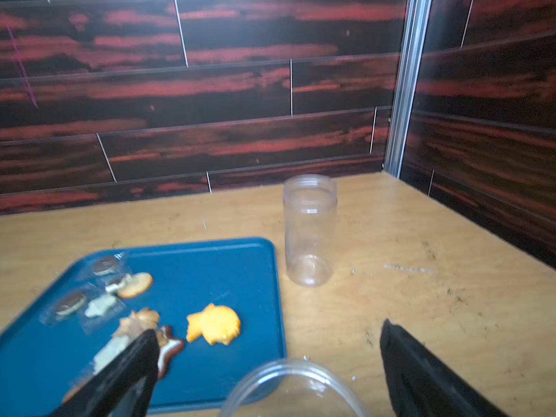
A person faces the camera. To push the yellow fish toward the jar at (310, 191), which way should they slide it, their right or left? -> left
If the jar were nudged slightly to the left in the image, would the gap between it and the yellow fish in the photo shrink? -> yes
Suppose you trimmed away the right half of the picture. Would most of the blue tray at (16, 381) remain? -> yes
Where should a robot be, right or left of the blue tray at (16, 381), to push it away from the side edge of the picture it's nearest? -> left
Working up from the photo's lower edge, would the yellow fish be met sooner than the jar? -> yes
